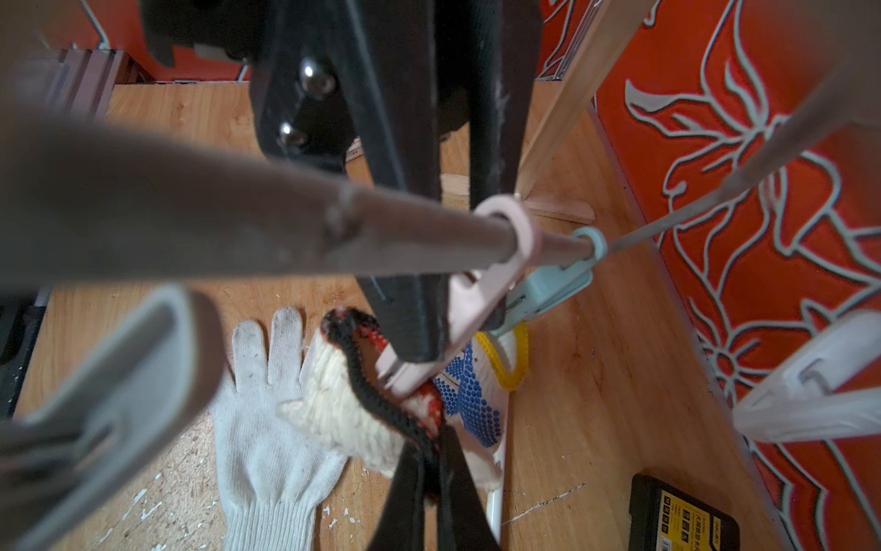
Operator: Facing the camera, which way do I nudge the teal clip at (549, 287) so it gets nearer the off-white glove at (342, 409), my right or left?
Robot: Right.
Operator: Is it true that the off-white glove at (342, 409) is closer to the camera than the teal clip at (549, 287)?
Robot: Yes.
Operator: Setting something down next to the off-white glove at (342, 409) but not between the teal clip at (549, 287) and the off-white glove at (342, 409), which side of the off-white glove at (342, 409) should it go, right or left?
Robot: Left.
Operator: Would the lens need a shorter focus distance for the off-white glove at (342, 409) than for the teal clip at (549, 287)?
Robot: Yes.
